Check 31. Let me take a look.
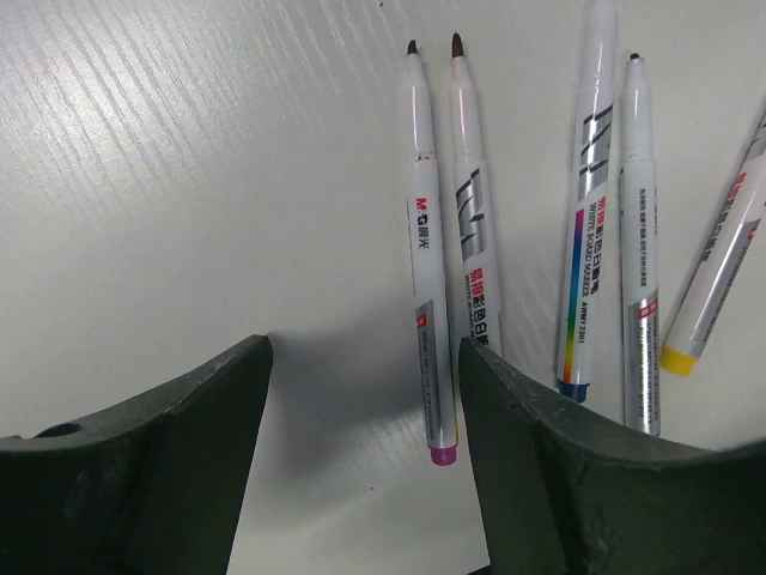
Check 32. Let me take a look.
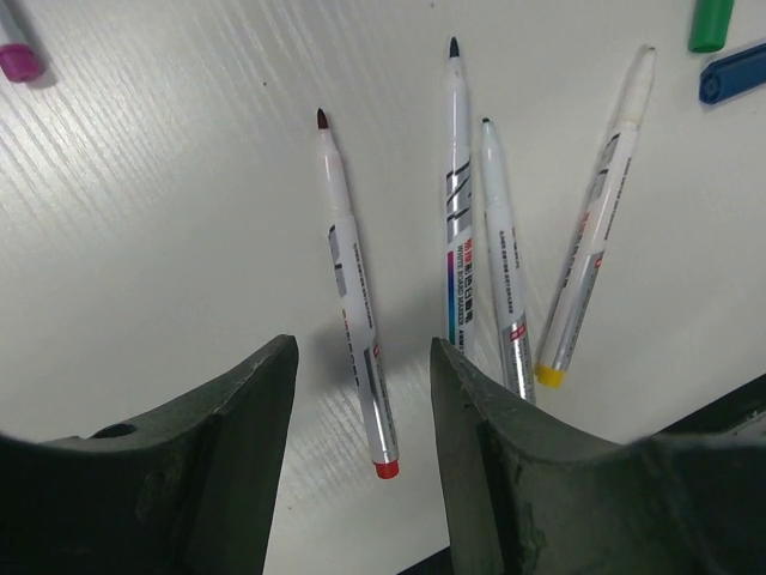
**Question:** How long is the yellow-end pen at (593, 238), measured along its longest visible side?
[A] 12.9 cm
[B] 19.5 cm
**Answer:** [A]

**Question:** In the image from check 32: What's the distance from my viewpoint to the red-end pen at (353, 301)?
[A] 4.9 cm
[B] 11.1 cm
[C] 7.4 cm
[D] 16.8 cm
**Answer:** [D]

